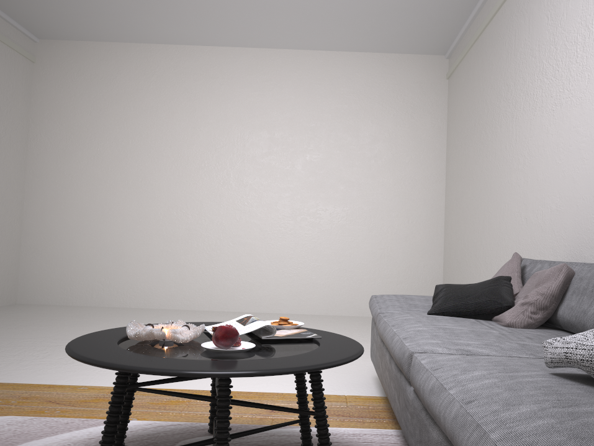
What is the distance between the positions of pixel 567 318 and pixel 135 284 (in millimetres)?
5386

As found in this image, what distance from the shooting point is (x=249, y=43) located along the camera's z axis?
21.8 feet

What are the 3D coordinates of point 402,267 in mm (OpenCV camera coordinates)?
(1268, 533, 6552)

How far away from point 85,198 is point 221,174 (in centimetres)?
166

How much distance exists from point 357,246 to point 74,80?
4.00 metres

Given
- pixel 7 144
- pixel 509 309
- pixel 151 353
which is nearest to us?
pixel 151 353

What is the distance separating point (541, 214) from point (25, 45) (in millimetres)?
6101

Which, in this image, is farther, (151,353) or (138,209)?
(138,209)

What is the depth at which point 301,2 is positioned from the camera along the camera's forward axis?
5.44 meters

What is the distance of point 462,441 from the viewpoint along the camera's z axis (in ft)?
3.57

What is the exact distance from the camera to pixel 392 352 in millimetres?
2154

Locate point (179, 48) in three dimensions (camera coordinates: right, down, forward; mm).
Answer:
(-1434, -2132, 6808)

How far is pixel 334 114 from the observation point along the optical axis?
668 cm

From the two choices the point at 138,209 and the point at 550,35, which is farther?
the point at 138,209

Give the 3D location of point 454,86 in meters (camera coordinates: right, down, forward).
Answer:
(1.83, -1.59, 6.32)

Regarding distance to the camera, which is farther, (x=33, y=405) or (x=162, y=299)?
(x=162, y=299)

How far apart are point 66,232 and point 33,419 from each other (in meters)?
4.78

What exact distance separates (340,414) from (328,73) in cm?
498

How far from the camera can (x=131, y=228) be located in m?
6.72

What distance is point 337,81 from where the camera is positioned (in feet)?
22.0

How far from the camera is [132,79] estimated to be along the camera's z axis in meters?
6.81

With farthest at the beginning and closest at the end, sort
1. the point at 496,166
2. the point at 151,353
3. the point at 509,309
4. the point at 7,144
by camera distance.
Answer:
1. the point at 7,144
2. the point at 496,166
3. the point at 509,309
4. the point at 151,353

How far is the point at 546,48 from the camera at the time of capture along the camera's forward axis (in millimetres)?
3632
